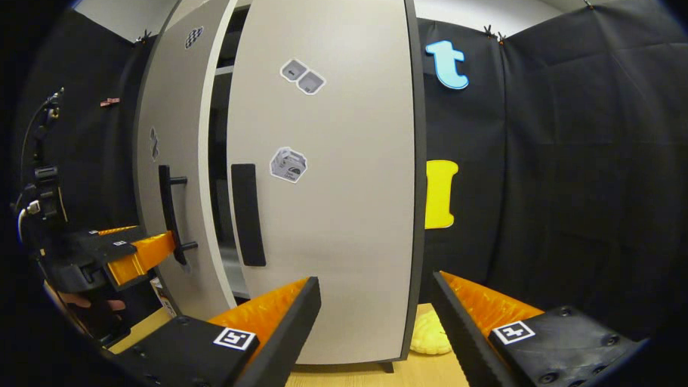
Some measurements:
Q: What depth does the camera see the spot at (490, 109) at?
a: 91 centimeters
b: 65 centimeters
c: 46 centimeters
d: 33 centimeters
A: a
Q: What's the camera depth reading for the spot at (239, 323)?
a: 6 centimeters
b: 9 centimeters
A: b
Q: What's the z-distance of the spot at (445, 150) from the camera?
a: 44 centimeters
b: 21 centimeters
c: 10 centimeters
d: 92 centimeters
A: d
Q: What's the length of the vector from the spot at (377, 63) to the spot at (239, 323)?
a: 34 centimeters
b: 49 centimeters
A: a
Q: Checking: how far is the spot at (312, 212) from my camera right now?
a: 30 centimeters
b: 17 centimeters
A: a
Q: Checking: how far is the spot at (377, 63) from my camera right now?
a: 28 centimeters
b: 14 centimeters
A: a
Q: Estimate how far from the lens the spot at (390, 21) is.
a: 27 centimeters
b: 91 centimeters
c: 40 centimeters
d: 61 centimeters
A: a
